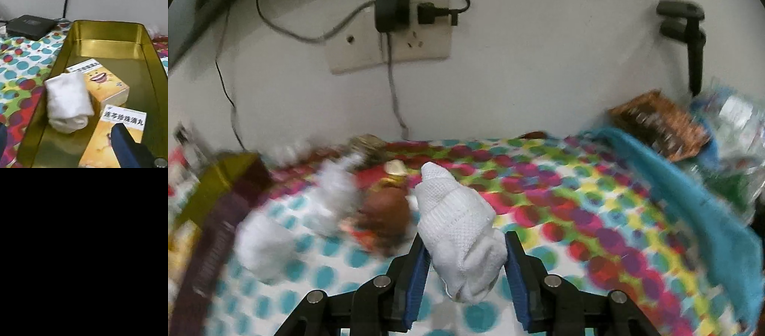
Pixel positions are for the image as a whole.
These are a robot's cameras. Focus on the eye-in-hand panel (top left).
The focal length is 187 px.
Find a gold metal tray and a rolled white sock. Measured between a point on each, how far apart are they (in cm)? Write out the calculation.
Gold metal tray: at (162, 74), depth ≈ 23.4 cm
Rolled white sock: at (69, 102), depth ≈ 19.6 cm
Difference in the image plane ≈ 13.7 cm
Depth difference = 23.4 - 19.6 = 3.8 cm
Total distance = √(difference in the image plane² + depth difference²) = √(13.7² + 3.8²) = 14.2 cm
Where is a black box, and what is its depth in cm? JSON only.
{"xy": [29, 25], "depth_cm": 47.9}
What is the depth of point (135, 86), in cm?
28.9
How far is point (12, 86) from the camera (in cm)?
31.9
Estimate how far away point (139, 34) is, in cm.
38.0
